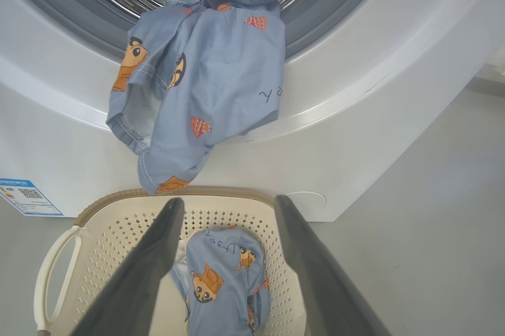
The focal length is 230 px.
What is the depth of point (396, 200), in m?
0.520
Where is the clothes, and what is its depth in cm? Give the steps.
Location: (226, 79)
Opposite edges: (109, 97), (280, 97)
Size in pixels = 280 - 109 = 171 px
Actual size ~ 13.6 cm
Depth = focal length * actual size / size in pixels = 230 * 13.6 / 171 = 18.3 cm
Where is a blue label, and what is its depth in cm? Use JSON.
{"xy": [23, 196], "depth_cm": 33.6}
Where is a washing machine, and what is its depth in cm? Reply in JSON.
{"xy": [357, 122], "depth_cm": 24.2}
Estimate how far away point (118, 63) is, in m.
0.207
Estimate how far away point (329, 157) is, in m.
0.288
